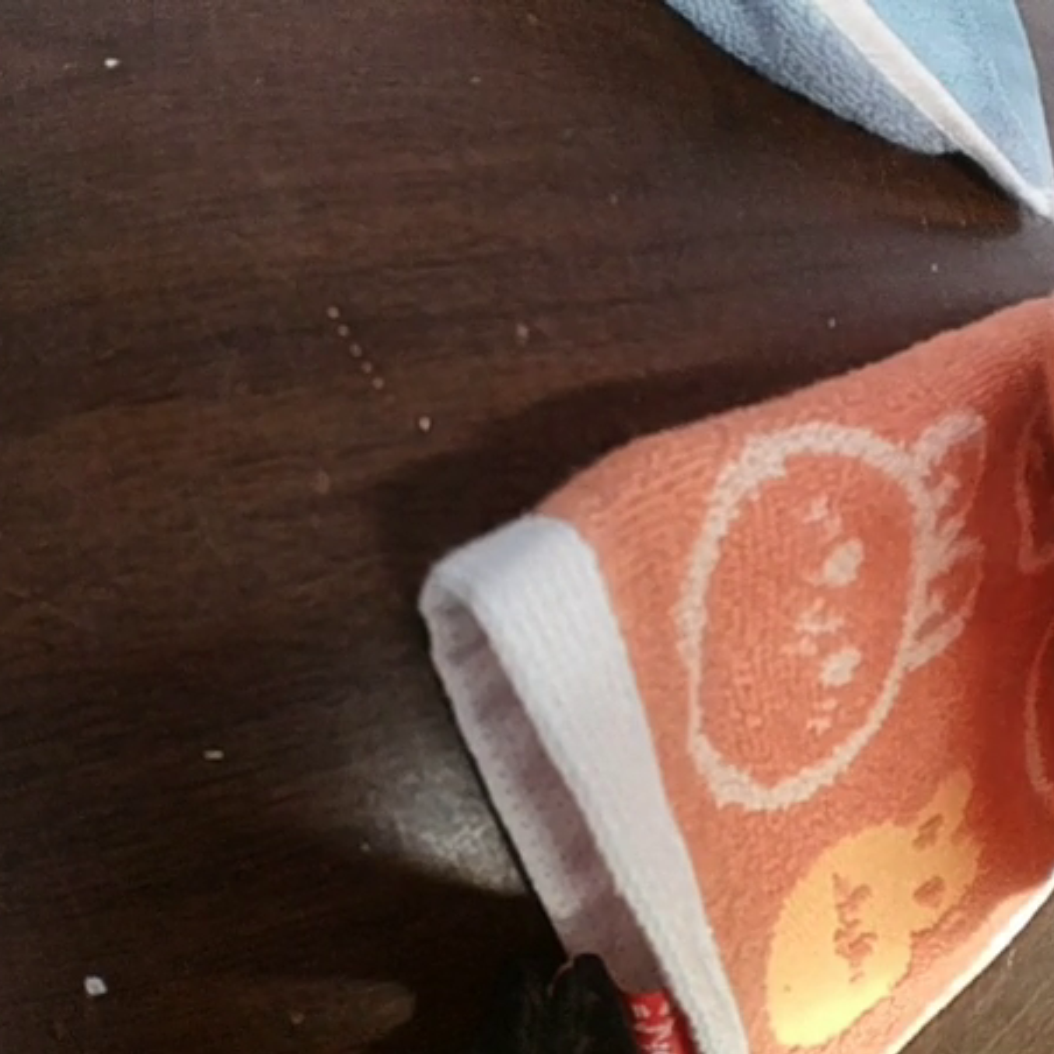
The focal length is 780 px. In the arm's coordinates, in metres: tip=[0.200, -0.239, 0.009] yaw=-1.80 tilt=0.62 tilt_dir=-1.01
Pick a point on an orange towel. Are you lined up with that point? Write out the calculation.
Orange towel: at (812, 682)
Spot straight below the gripper: (544, 981)
Gap right in the image ≈ 0.031 m
Gap up in the image ≈ 0.040 m
Image right, in the arm's axes = (cos(yaw), sin(yaw)) = (cos(-1.80), sin(-1.80)) = (-0.227, -0.974)
Image up, in the arm's axes = (-sin(yaw), cos(yaw)) = (0.974, -0.227)
Move = gap right × image right + gap up × image up = 0.031 × (-0.227, -0.974) + 0.040 × (0.974, -0.227) = (0.032, -0.039) m
Target = tip + move = (0.200, -0.239) + (0.032, -0.039) = (0.232, -0.278) m
Distance to move = √(0.032² + (-0.039)²) = 0.050 m
Lined up (within 0.02 m)? 0.050 ≥ 0.02, so no
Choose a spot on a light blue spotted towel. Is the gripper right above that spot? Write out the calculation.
Light blue spotted towel: at (968, 59)
Spot straight below the gripper: (544, 981)
Gap right in the image ≈ 0.097 m
Gap up in the image ≈ 0.166 m
Image right, in the arm's axes = (cos(yaw), sin(yaw)) = (cos(-1.80), sin(-1.80)) = (-0.227, -0.974)
Image up, in the arm's axes = (-sin(yaw), cos(yaw)) = (0.974, -0.227)
Move = gap right × image right + gap up × image up = 0.097 × (-0.227, -0.974) + 0.166 × (0.974, -0.227) = (0.140, -0.132) m
Target = tip + move = (0.200, -0.239) + (0.140, -0.132) = (0.340, -0.371) m
Distance to move = √(0.140² + (-0.132)²) = 0.192 m
Lined up (within 0.02 m)? 0.192 ≥ 0.02, so no
